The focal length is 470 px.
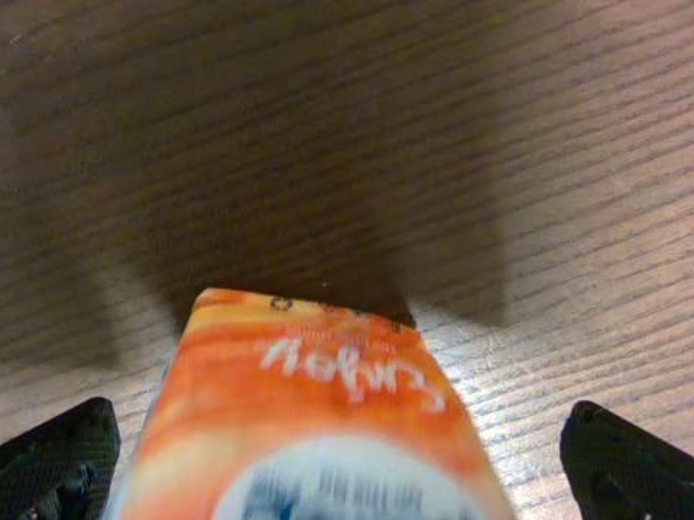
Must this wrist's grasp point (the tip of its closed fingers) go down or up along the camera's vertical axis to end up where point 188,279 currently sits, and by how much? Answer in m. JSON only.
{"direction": "up", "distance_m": 0.030}

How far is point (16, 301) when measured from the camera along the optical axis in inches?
3.91

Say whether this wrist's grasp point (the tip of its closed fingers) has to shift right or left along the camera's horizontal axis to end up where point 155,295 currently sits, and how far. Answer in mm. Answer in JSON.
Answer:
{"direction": "left", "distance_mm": 39}

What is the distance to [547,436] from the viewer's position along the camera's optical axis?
0.408ft

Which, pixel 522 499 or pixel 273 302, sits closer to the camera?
pixel 273 302

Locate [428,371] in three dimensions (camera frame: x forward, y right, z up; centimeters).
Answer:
(9.3, 1.6, -2.2)

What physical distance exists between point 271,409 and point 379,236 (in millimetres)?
47

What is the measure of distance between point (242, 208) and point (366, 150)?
29 mm

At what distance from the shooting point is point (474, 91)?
98mm

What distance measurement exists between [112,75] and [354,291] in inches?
2.62

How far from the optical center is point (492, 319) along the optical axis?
0.371ft

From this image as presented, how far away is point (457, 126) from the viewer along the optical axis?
99mm

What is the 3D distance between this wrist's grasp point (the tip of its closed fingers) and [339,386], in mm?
22

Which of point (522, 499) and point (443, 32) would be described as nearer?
point (443, 32)

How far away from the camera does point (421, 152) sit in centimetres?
10.0

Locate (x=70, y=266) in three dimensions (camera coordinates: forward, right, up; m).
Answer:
(0.099, -0.059, -0.001)

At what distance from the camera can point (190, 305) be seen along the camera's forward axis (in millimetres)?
103

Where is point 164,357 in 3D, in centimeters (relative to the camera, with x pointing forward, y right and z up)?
(10.6, -4.2, -2.2)

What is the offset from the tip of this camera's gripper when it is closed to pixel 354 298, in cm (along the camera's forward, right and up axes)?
(1.2, 0.5, 2.5)

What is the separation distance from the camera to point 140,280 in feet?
0.333

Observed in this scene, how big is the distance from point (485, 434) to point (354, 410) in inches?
2.48

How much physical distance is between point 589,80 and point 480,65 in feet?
0.077

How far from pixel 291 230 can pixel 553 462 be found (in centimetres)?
9.5

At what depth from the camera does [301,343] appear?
8.5 cm

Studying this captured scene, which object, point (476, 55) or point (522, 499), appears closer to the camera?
point (476, 55)
